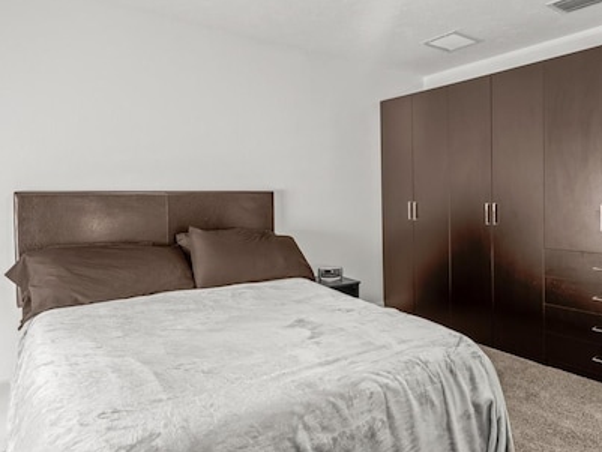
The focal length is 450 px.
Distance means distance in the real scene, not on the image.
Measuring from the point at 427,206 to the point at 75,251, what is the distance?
254cm

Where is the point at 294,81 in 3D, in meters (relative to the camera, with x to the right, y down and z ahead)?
(-0.03, -1.21, 3.72)

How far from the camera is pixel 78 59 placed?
298cm

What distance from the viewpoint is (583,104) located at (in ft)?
8.31

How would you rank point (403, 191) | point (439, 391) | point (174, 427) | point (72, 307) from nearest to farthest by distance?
1. point (174, 427)
2. point (439, 391)
3. point (72, 307)
4. point (403, 191)

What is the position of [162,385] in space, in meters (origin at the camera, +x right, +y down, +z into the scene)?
(-0.39, 0.47, 1.43)

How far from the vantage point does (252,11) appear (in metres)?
2.97

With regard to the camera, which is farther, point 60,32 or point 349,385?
point 60,32

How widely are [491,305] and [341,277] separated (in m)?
1.19

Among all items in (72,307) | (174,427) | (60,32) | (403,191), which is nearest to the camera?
(174,427)

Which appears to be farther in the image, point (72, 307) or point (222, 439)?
point (72, 307)

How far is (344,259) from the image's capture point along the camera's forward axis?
13.3 feet

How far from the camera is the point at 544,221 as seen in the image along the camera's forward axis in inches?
111

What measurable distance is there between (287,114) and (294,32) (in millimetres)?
662

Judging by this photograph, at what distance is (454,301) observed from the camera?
3.52 m

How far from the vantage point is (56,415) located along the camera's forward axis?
1.30m

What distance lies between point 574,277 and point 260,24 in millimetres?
2759

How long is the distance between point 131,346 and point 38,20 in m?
2.18

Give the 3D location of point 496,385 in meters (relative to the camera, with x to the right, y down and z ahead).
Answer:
(0.77, 0.62, 1.68)

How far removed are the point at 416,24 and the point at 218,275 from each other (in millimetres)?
2187

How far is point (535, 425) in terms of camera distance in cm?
215

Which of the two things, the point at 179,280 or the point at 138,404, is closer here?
the point at 138,404

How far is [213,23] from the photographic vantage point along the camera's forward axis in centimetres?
324
